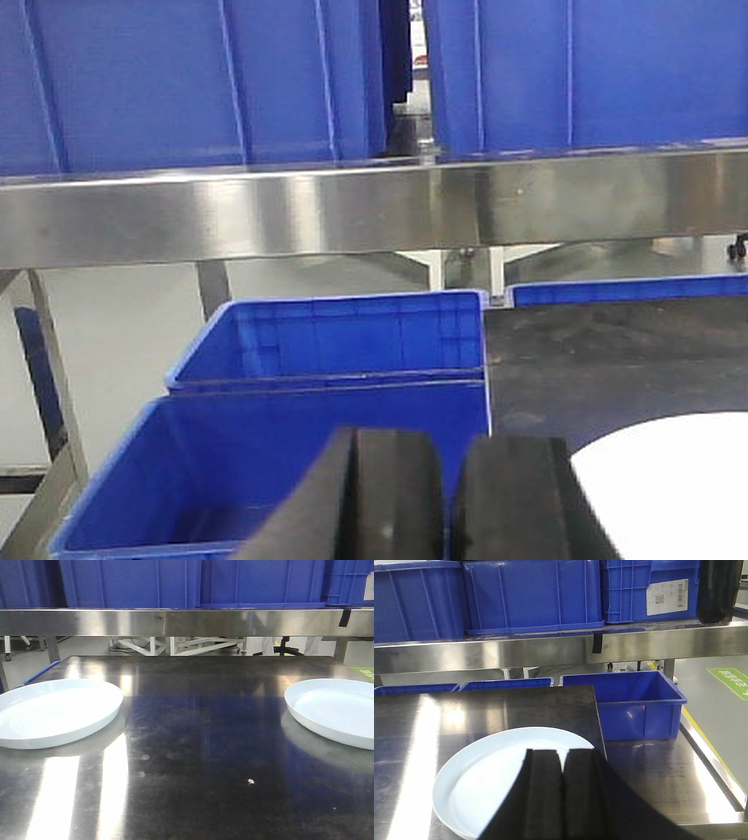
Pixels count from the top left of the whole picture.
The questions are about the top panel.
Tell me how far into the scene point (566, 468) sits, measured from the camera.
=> 10.4cm
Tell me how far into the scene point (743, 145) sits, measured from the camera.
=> 58.4cm
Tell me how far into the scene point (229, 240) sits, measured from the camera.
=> 62.8cm
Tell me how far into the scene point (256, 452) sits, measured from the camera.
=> 118.1cm
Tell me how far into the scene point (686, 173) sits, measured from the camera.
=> 58.3cm
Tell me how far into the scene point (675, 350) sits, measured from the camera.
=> 52.8cm
